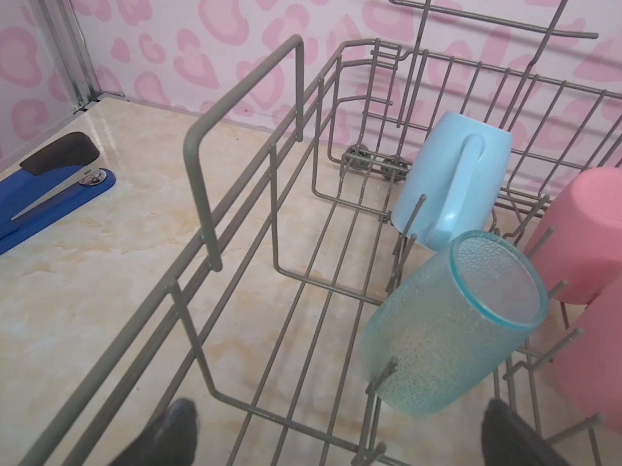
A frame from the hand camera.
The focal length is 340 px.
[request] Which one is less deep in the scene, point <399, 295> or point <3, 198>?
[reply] Point <399, 295>
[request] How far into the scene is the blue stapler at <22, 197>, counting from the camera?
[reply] 34.3 cm
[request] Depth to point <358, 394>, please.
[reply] 27.6 cm
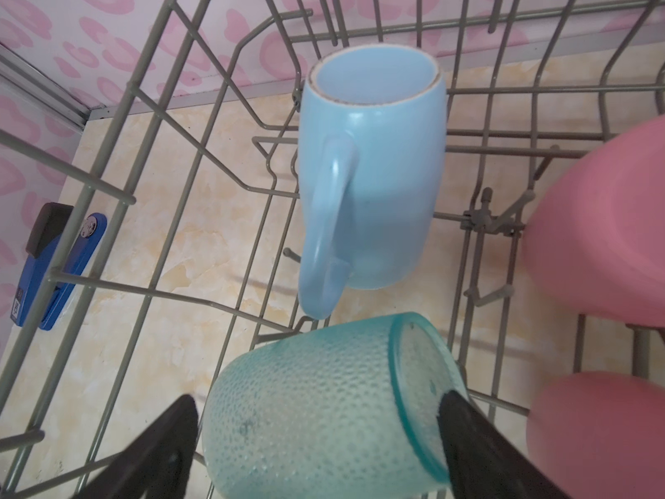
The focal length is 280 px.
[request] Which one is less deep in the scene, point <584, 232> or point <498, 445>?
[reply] Point <498, 445>
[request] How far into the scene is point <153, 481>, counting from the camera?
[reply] 6.8 cm
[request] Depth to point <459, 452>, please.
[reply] 8.2 cm
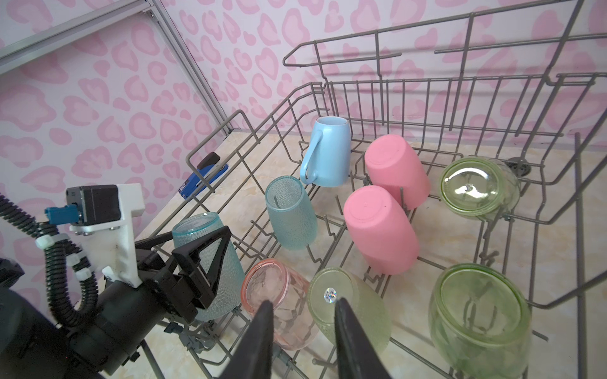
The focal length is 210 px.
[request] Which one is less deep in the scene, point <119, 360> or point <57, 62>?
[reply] Point <119, 360>
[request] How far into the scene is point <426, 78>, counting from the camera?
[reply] 43.0 cm
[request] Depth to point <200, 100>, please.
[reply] 75.5 cm
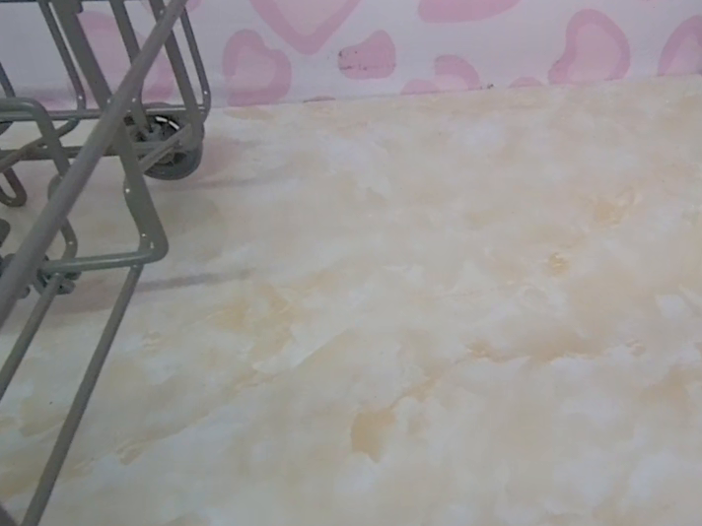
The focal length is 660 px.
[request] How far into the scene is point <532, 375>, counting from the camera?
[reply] 24.3 cm
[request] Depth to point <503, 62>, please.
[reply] 45.2 cm
